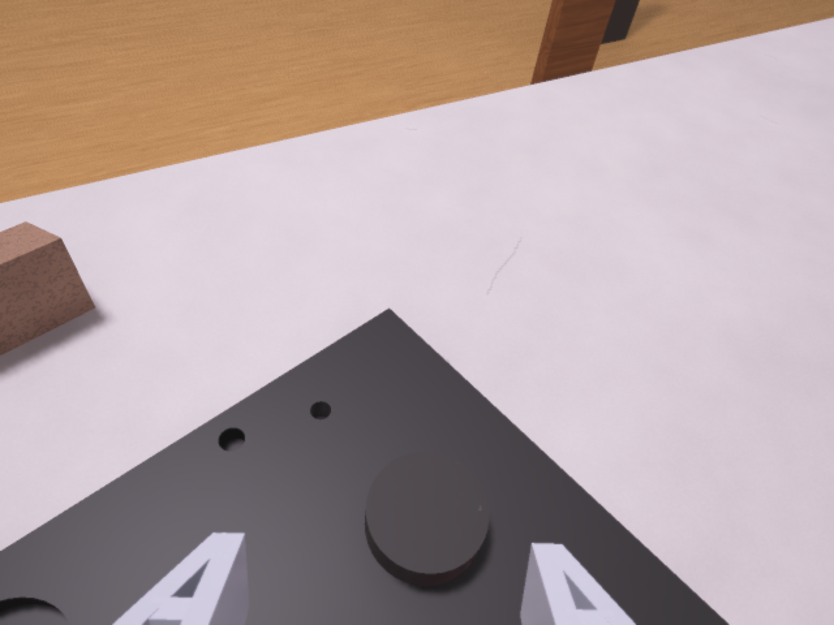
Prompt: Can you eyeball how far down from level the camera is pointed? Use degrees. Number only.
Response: 50

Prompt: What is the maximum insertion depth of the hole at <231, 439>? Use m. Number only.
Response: 0.006

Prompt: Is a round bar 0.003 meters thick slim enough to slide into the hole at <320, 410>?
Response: yes

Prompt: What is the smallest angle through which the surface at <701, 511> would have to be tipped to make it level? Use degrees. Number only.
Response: 0

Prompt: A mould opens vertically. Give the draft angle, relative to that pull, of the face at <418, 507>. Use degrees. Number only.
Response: 90

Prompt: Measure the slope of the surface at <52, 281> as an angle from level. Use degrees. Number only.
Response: 90

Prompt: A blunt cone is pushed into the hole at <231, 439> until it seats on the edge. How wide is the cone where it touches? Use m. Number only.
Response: 0.007

